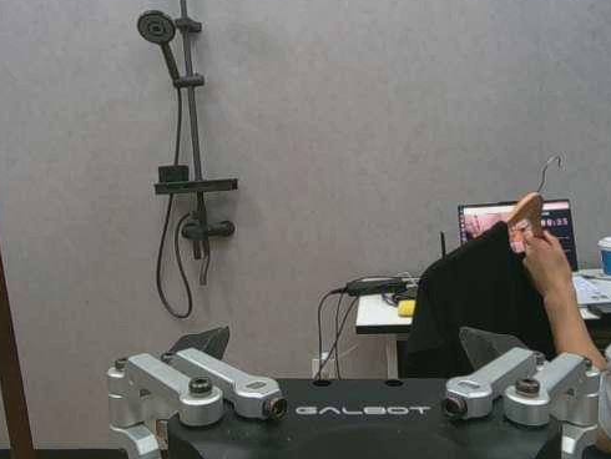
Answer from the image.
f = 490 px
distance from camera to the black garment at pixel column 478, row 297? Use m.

The depth is 0.799m.

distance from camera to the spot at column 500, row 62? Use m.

The depth is 1.602m.

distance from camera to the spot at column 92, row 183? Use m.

The depth is 1.887m.

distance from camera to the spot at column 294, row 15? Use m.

The depth is 1.683m.

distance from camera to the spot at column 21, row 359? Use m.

The depth is 2.031m.

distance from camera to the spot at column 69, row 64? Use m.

The depth is 1.833m.

